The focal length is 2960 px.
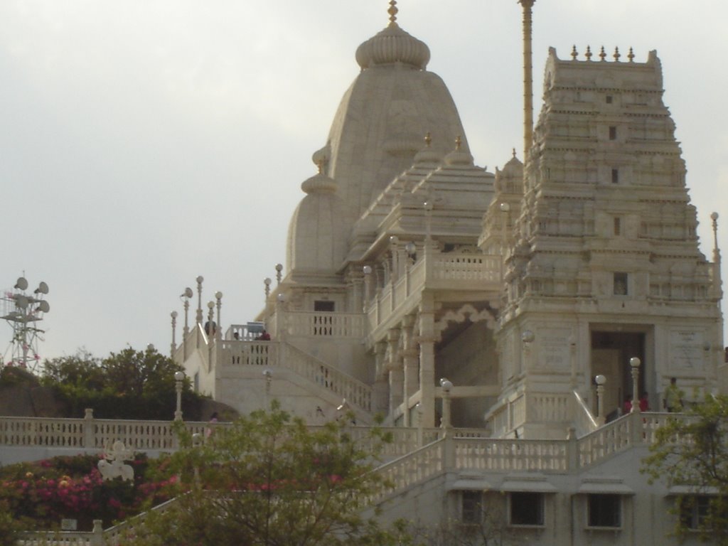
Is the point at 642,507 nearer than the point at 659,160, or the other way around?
the point at 642,507

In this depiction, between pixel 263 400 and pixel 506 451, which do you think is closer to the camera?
pixel 506 451

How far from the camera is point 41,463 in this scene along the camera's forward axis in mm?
67375

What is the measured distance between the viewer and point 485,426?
260 ft

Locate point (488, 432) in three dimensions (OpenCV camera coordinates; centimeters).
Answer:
(317, 405, 7506)

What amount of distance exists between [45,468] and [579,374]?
1395 centimetres

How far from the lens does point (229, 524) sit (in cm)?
5481

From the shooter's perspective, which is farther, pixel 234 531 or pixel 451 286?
pixel 451 286

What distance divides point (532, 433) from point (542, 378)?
2177 millimetres

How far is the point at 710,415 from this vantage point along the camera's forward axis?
59.1 m

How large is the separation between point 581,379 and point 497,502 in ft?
35.7

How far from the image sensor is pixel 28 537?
57.8 metres

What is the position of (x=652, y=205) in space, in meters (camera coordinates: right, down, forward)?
(7.34, -1.73, 75.25)

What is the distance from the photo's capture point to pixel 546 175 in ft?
248

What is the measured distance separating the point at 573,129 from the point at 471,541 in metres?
18.0

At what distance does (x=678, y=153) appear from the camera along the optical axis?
75.6m

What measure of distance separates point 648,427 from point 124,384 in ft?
59.7

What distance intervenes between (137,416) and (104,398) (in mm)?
958

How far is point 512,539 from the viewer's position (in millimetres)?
61469

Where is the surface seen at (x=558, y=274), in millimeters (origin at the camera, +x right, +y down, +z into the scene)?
(4884, 27, 74250)

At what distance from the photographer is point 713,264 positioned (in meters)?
75.6
